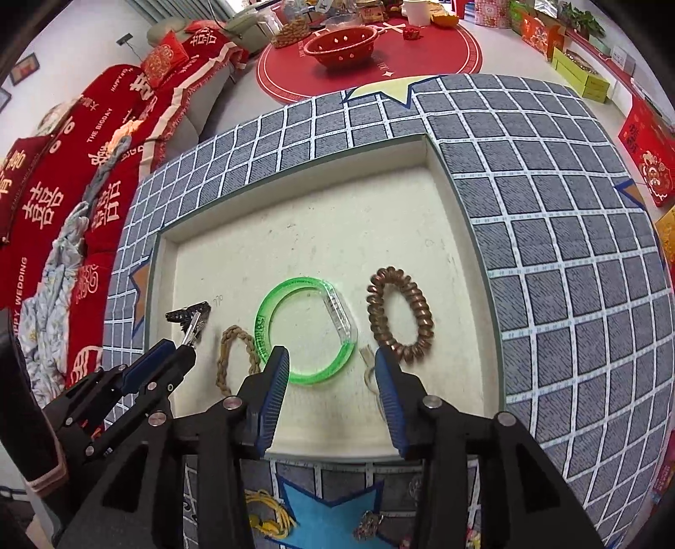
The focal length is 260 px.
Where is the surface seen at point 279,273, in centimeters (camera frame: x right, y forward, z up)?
(-4.1, 20.6, 1.3)

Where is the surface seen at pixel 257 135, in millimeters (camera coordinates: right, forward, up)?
(-93, 281, 195)

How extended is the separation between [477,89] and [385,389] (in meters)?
0.314

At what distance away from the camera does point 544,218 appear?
0.146 metres

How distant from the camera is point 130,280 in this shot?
0.302m

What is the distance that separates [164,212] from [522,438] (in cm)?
42.2

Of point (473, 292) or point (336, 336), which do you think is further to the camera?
point (336, 336)

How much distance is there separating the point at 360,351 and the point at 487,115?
0.842 ft

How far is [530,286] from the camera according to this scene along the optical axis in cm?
14.2

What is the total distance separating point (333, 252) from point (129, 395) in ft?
1.086

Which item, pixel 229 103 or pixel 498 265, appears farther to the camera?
pixel 229 103

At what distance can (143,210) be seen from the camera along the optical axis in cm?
34.3

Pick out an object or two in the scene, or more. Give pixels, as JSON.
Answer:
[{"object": "green bangle", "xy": [306, 330]}, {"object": "brown spiral hair tie", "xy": [399, 315]}]

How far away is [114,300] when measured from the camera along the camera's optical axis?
0.311 meters

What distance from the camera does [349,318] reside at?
0.178 m

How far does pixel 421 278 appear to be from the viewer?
16.9 cm

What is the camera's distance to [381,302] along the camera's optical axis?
16.4 cm

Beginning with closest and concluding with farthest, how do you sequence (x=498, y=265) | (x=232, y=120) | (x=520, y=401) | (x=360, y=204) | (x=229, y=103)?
(x=520, y=401) < (x=498, y=265) < (x=360, y=204) < (x=232, y=120) < (x=229, y=103)
